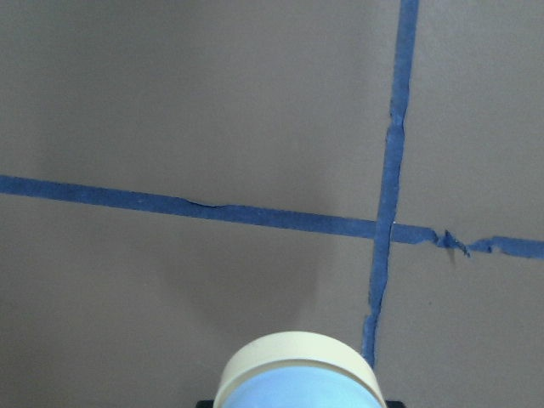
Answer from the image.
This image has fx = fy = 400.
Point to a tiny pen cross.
I can't tell, because I don't see any tiny pen cross.
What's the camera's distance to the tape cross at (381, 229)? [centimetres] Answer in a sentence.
The camera sees the tape cross at (381, 229) at a depth of 21.5 cm.
